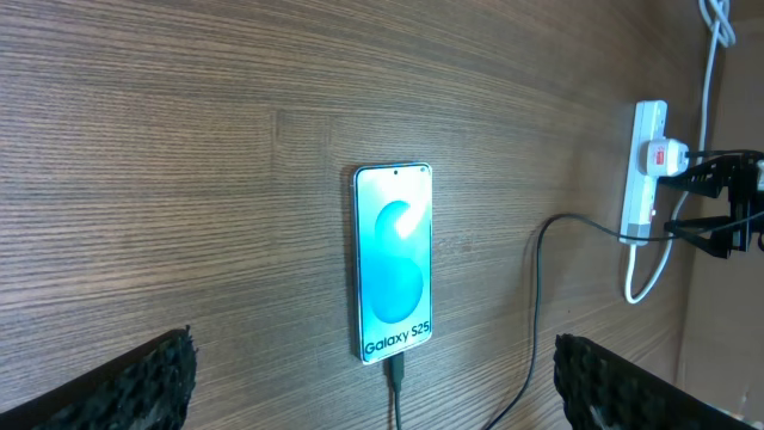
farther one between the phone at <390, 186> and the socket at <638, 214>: The socket.
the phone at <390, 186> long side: 14.4 cm.
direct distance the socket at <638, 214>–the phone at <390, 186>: 45.2 cm.
